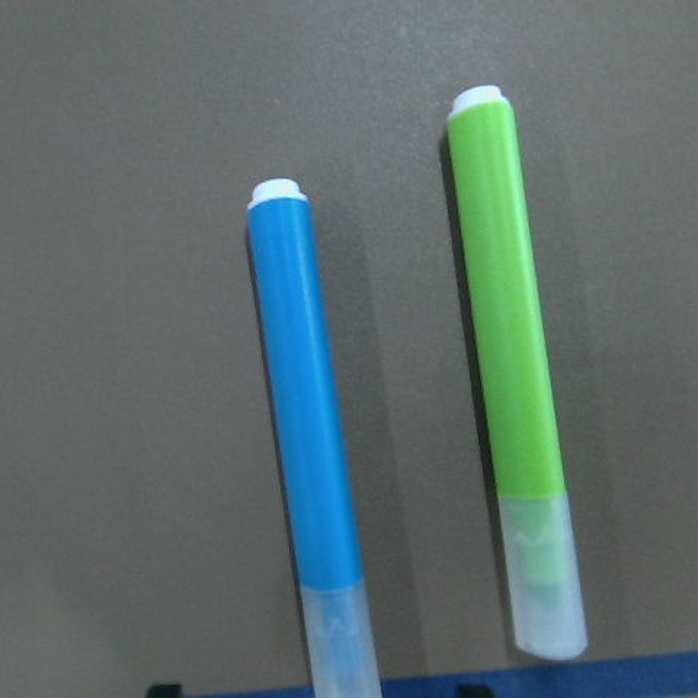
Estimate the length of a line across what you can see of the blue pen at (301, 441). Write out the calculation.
Physical size ~ 1.5 cm
Edges: (279, 445), (341, 436)
Size in the image = sqrt((341 - 279)**2 + (445 - 436)**2) = 63 px
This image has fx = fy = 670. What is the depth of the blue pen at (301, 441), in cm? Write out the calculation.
Depth = focal length * physical size / size in the image = 670 * 1.5 / 63 = 16.0 cm
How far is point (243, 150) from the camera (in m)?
0.18
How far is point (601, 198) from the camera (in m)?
0.17
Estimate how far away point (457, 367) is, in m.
0.17
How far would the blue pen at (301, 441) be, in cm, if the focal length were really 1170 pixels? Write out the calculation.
Depth = focal length * physical size / size in the image = 1170 * 1.5 / 63 = 27.9 cm
